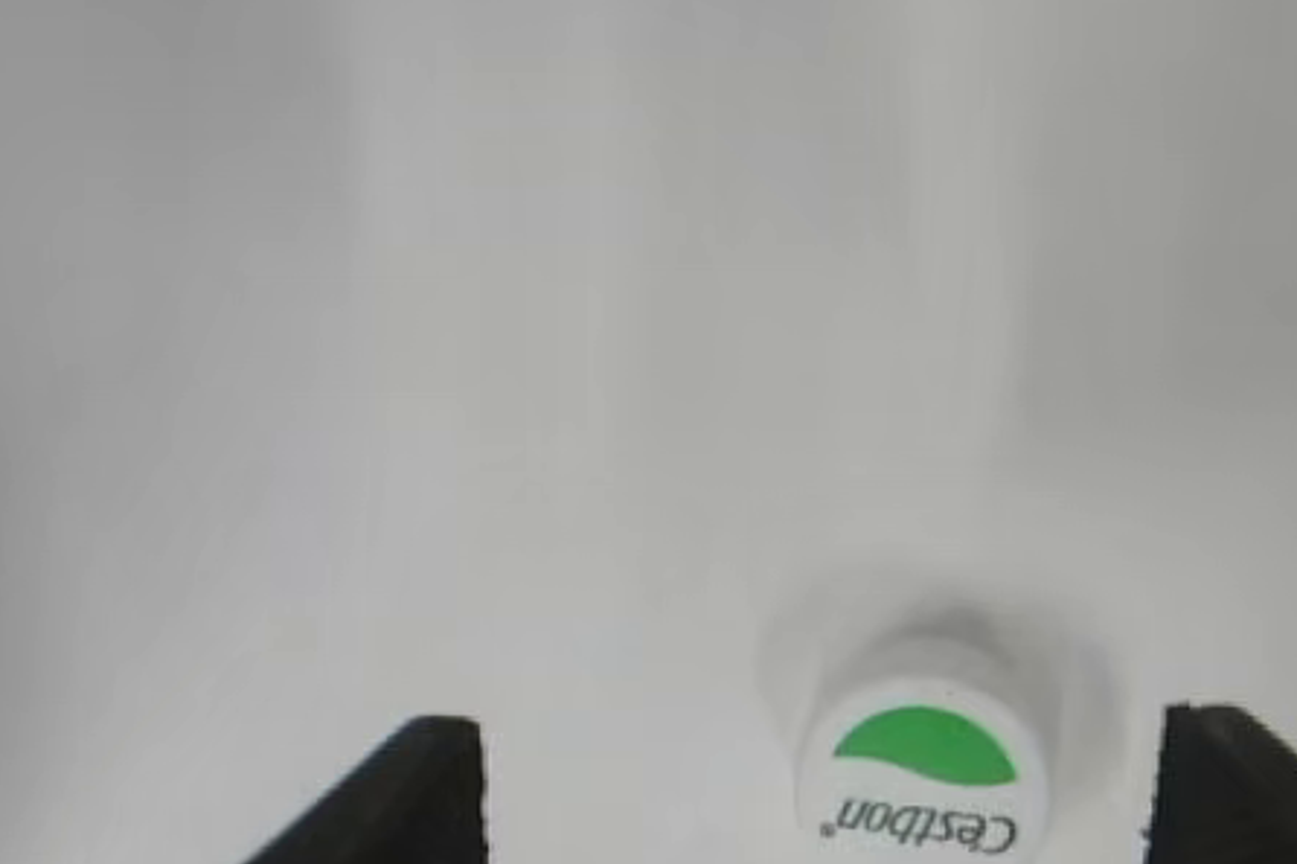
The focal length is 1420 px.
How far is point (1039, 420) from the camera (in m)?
0.160
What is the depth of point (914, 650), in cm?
16.7
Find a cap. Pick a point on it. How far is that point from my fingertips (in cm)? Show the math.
Where the fingertips would meet: at (821, 817), depth ≈ 12.1 cm
Cap: at (929, 763), depth ≈ 16.4 cm
Ahead = object depth - fingertip depth = 16.4 - 12.1 = 4.3 cm
Right of the fingertips ≈ 1.2 cm
Down from the fingertips ≈ 0.3 cm
Distance = √(ahead² + right² + down²) = √(4.3² + 1.2² + 0.3²) = 4.5 cm
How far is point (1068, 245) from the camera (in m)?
0.155
